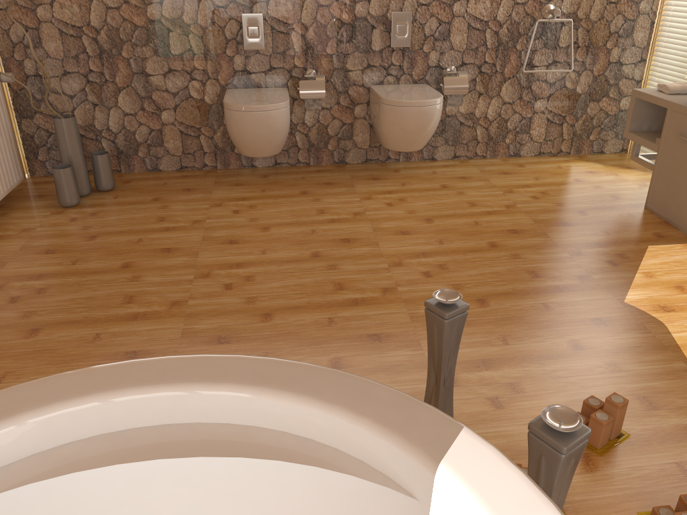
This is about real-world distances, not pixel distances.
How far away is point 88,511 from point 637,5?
4.09 metres

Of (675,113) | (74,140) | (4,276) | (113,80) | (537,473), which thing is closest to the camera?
(537,473)

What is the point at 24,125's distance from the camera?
11.7 ft

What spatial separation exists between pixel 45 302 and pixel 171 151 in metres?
1.65

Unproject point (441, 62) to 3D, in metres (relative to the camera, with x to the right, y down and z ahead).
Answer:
(0.61, -1.21, 3.70)

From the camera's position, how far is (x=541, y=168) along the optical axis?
3.84 m

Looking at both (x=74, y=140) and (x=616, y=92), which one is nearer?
(x=74, y=140)

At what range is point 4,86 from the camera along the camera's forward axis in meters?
3.45

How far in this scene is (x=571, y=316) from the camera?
87.5 inches

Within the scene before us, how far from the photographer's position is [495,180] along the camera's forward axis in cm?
363

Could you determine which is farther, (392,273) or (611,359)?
(392,273)

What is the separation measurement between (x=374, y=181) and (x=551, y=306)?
63.4 inches

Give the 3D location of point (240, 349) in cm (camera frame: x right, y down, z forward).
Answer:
(-35, 31, 204)

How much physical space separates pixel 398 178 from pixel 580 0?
1.55 metres

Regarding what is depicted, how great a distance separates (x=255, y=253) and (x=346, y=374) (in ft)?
6.50

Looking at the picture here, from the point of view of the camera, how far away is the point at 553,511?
589 millimetres

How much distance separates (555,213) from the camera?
3.14 meters

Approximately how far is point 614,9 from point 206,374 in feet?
12.6

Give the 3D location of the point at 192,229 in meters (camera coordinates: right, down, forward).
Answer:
(-0.75, -0.14, 2.97)

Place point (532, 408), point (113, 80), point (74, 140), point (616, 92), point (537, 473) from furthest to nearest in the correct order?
point (616, 92) → point (113, 80) → point (74, 140) → point (532, 408) → point (537, 473)

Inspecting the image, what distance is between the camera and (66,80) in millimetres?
3478

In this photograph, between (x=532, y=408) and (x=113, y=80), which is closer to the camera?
(x=532, y=408)

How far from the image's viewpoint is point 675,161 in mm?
2944
